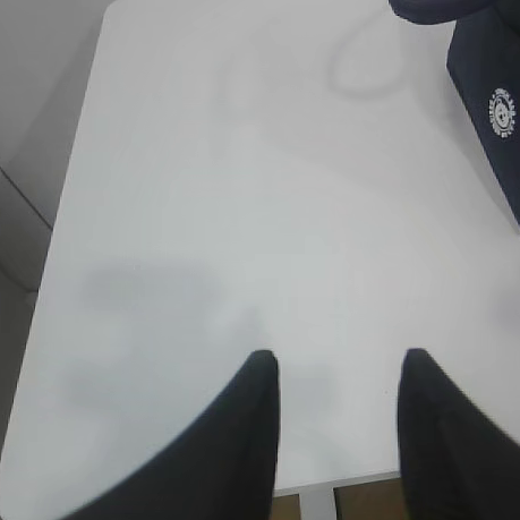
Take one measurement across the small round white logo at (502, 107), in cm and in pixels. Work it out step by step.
Physical size: about 3.2 cm
Edges: (502, 88), (502, 137)
Apparent size = 137 - 88 = 49 px
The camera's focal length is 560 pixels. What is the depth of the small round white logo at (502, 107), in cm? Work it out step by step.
Depth = focal length * physical size / apparent size = 560 * 3.2 / 49 = 36.6 cm
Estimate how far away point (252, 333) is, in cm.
37.2
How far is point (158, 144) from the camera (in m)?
0.489
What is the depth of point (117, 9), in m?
0.619
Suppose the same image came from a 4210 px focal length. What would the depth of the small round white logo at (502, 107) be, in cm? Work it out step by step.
Depth = focal length * physical size / apparent size = 4210 * 3.2 / 49 = 274.9 cm
